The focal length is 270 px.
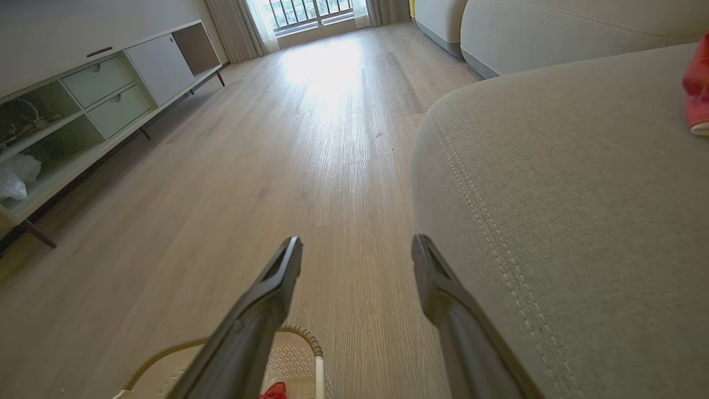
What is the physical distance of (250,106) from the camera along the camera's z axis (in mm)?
1728

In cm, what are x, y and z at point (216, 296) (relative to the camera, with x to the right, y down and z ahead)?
(-32.0, 22.7, 64.1)

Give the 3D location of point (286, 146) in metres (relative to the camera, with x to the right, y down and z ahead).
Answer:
(-0.288, -0.229, 1.180)

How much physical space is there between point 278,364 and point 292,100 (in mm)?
1517

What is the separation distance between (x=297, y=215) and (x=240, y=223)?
0.607 feet

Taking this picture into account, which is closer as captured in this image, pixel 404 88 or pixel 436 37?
pixel 404 88

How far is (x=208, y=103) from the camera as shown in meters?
2.036

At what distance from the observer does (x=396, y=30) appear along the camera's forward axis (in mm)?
2555

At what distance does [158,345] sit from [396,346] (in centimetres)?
50.2

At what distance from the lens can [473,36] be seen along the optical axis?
1187 millimetres

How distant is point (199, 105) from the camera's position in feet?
6.686

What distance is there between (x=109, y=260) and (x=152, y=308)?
13.18 inches

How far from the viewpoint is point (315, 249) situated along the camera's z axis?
0.690 metres

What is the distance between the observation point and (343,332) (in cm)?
52.0

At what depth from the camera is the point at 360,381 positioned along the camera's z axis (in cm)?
45.4

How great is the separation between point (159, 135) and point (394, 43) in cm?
181.7

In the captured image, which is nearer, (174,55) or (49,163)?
(49,163)

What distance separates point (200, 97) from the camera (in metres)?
2.241

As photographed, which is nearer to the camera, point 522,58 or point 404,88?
point 522,58

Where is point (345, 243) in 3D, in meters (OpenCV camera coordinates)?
(-0.019, 0.110, 0.686)

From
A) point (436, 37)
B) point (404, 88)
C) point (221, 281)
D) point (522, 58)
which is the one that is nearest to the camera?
point (221, 281)

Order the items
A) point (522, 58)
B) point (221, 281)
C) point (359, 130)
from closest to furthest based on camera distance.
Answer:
point (221, 281)
point (522, 58)
point (359, 130)

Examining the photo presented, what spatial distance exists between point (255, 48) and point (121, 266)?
9.966ft
